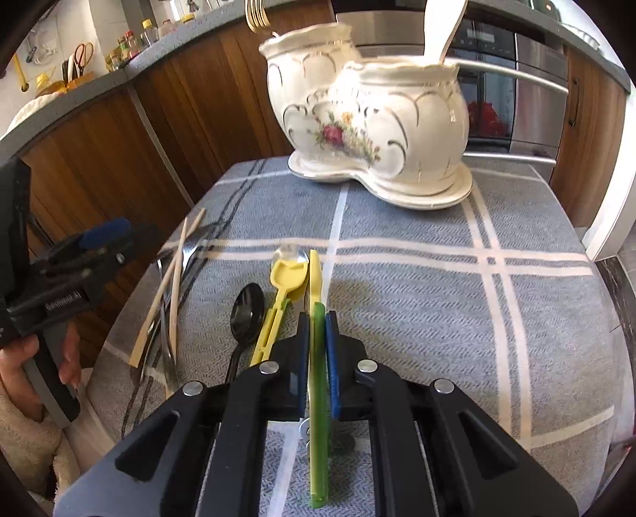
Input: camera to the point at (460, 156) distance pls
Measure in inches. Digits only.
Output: 5.6
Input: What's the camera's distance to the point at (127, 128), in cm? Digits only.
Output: 36.6
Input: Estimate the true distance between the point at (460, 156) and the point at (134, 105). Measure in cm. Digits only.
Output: 64.7
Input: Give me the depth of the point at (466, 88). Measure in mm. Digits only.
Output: 1000
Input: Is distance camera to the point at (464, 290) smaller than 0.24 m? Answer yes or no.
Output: Yes.
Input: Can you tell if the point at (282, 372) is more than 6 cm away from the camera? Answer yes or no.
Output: Yes.
